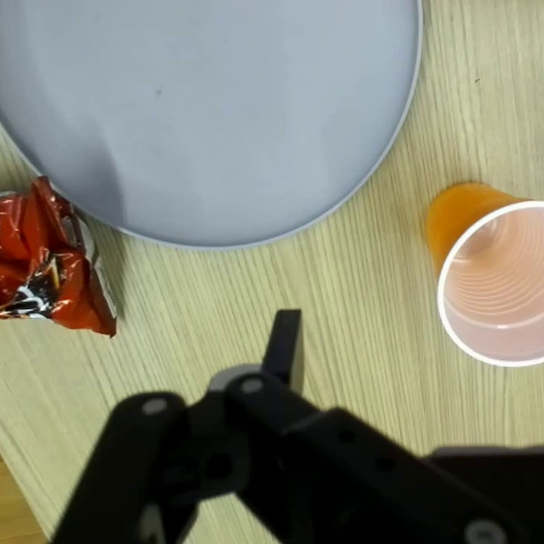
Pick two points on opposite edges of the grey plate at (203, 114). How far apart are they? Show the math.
Actual size ≈ 24.7 cm
Edges: (2, 124), (400, 124)
Size in the image = 400 - 2 = 398 px
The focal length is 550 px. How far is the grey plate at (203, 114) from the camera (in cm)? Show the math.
Depth = focal length × actual size / size in the image = 550 × 24.7 / 398 = 34.1 cm
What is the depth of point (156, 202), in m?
0.368
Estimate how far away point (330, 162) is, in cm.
36.7
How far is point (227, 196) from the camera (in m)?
0.370
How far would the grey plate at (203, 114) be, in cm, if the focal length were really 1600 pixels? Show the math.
Depth = focal length × actual size / size in the image = 1600 × 24.7 / 398 = 99.3 cm
